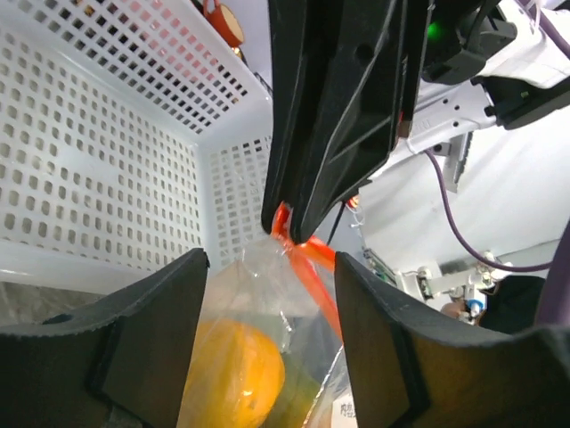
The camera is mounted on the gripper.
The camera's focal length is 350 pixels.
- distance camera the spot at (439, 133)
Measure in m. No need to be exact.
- The depth is 0.48 meters.
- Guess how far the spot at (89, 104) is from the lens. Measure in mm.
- It's about 295 millimeters away.
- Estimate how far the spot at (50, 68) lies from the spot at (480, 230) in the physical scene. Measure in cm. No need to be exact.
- 193 centimeters
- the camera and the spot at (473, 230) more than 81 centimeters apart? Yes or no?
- Yes.
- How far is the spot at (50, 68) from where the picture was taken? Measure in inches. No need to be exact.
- 11 inches, roughly.
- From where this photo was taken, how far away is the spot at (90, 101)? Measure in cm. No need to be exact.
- It's roughly 30 centimeters from the lens.
